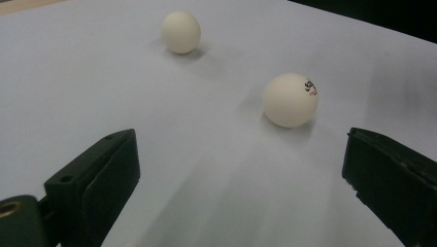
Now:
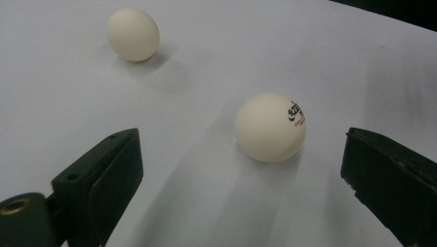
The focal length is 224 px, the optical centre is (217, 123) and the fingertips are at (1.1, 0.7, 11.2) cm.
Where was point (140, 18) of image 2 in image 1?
[188, 19]
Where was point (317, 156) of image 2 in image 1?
[327, 130]
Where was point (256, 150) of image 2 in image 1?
[278, 116]
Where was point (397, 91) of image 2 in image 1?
[397, 88]
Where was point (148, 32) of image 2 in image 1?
[193, 31]
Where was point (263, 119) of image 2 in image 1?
[285, 90]
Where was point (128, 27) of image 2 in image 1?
[179, 25]
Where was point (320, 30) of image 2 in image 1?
[332, 38]
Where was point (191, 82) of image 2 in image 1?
[224, 71]
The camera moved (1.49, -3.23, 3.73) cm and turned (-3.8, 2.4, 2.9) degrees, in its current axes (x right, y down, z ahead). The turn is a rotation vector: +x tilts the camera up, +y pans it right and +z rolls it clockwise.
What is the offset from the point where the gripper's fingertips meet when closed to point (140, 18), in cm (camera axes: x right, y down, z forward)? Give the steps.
Match in image 1: (188, 19)
Lens distortion: small
With the camera's turn undone = (188, 19) rotated by (3.8, -2.4, -2.9) degrees = (171, 1)
Shift in x = 171 - 140 = 31 px
Pixels from centre = 171 - 217 = -46 px
Depth = (focal length × move right - pixels from centre × move ahead) / shift = (224 × 1.49 - (-46) × 3.73) / 31 = (333.76 - (-171.58)) / 31 = 505.34 / 31 = 16.3 cm
Right of the camera = (x - centre x) × depth / focal length = (140 - 217) × 16.3 / 224 = -5.6 cm
Down from the camera = (y - centre y) × depth / focal length = (18 - 123) × 16.3 / 224 = -7.6 cm
From the fingertips = (right, down, depth) - fingertips = (-5.6, -7.6, 16.3) - (1.1, 0.7, 11.2) = (-6.7, -8.3, 5.1) cm
Would closing now pinch that exact spot? no
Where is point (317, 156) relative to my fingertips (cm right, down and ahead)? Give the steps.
Match in image 1: (327, 130)
Lens distortion: small
With the camera's turn undone = (327, 130) rotated by (3.8, -2.4, -2.9) degrees = (316, 110)
Shift in y = 110 - 156 = -46 px
Pixels from centre = 110 - 123 = -13 px
Depth = (focal length × move down - pixels from centre × move ahead) / shift = (224 × (-3.23) - (-13) × 3.73) / (-46) = (-723.52 - (-48.49)) / (-46) = -675.03 / (-46) = 14.7 cm
Right of the camera = (x - centre x) × depth / focal length = (317 - 217) × 14.7 / 224 = 6.6 cm
Down from the camera = (y - centre y) × depth / focal length = (156 - 123) × 14.7 / 224 = 2.2 cm
From the fingertips = (right, down, depth) - fingertips = (6.6, 2.2, 14.7) - (1.1, 0.7, 11.2) = (5.5, 1.5, 3.5) cm
Would closing now pinch that exact spot? no
